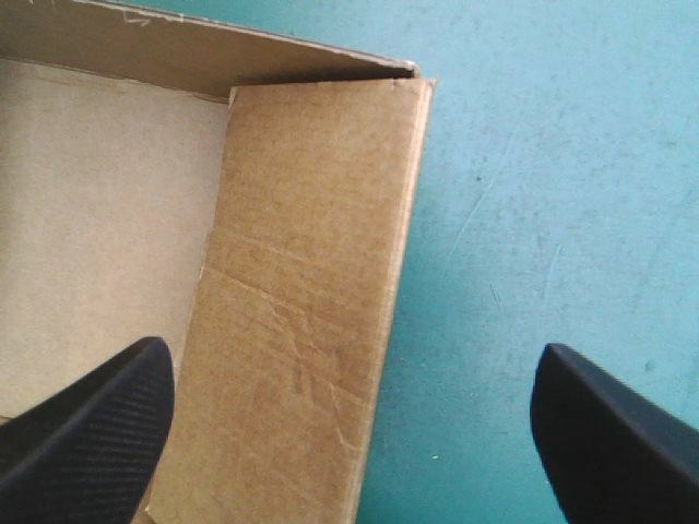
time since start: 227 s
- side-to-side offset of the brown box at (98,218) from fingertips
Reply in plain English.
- Estimate: 12.6 centimetres to the left.
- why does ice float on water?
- ice floats because water expands as it freezes, making it less dense than the liquid.
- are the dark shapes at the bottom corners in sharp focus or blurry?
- a bit blurry
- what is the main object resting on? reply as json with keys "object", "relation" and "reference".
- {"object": "cardboard box", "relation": "on", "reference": "teal surface"}
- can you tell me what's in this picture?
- an open, empty-looking cardboard box on a scuffed teal surface, with two dark gripper fingers poking in at the bottom corners.
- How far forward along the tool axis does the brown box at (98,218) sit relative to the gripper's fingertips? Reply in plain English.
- The brown box at (98,218) is 15.3 centimetres ahead.
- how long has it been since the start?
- 227 s
